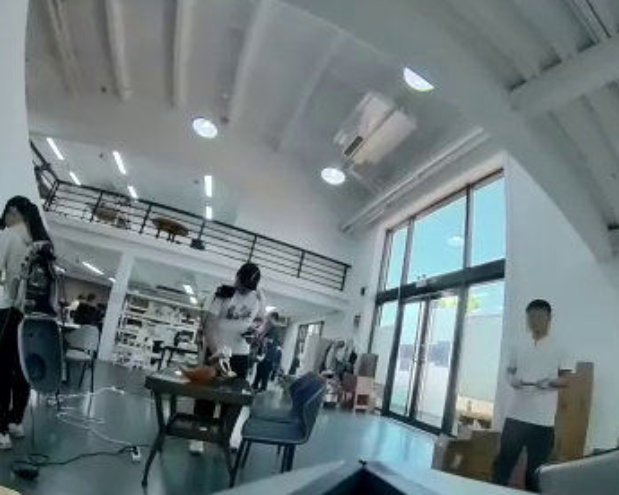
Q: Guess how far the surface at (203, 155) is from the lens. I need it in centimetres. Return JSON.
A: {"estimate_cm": 694.1}
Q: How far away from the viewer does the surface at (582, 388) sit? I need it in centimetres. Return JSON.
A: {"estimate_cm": 137.8}
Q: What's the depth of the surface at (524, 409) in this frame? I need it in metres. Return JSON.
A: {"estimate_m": 1.176}
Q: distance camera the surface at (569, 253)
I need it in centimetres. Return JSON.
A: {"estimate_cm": 216.6}
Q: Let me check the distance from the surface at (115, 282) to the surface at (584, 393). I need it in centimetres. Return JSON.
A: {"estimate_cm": 742.6}
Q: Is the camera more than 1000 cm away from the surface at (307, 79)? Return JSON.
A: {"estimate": false}
